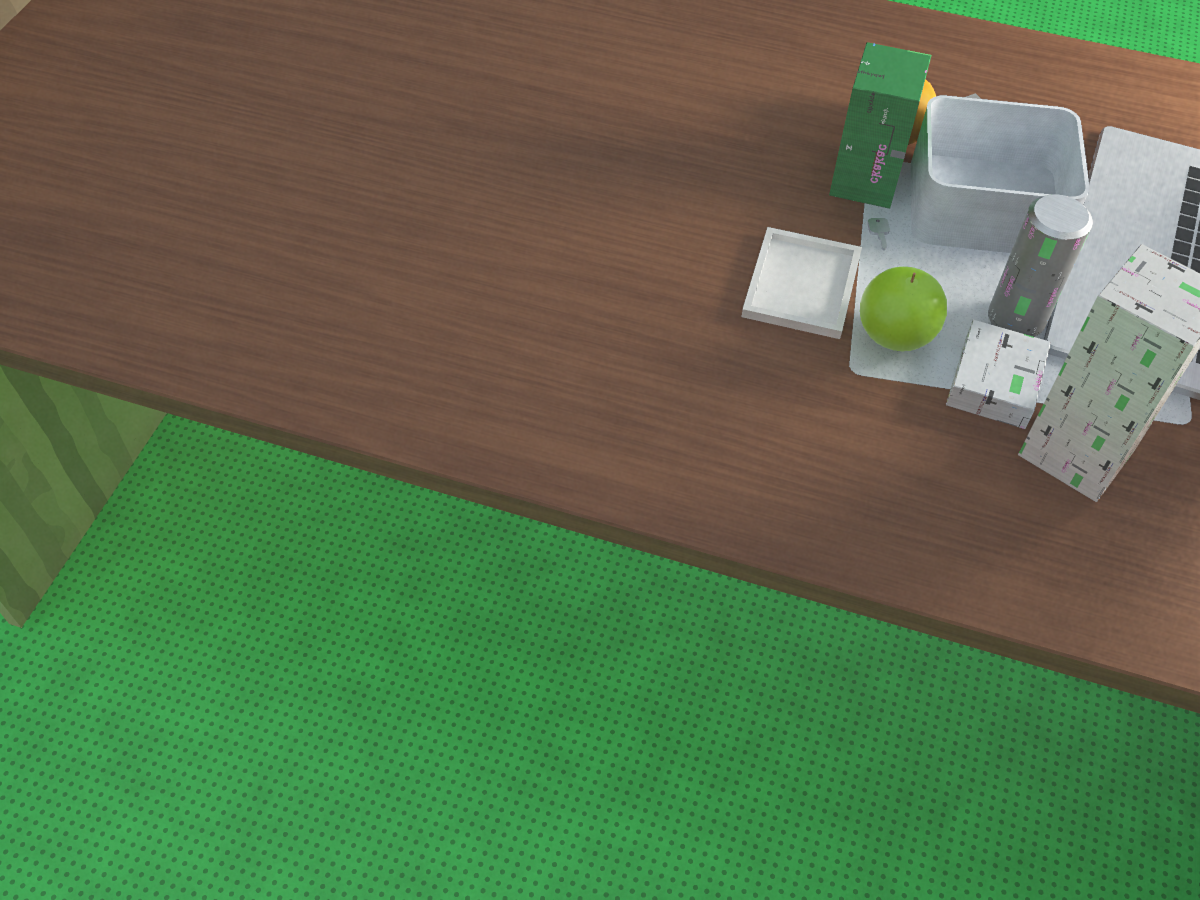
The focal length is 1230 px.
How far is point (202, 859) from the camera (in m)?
1.526
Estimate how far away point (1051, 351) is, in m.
1.106
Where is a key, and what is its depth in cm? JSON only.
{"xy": [879, 229], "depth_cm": 119.7}
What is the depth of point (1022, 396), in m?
1.048
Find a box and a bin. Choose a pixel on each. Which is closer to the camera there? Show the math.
Box: pixel (999, 374), depth ~ 106.2 cm
Bin: pixel (994, 161), depth ~ 125.7 cm
Depths: 106.2 < 125.7
Answer: box
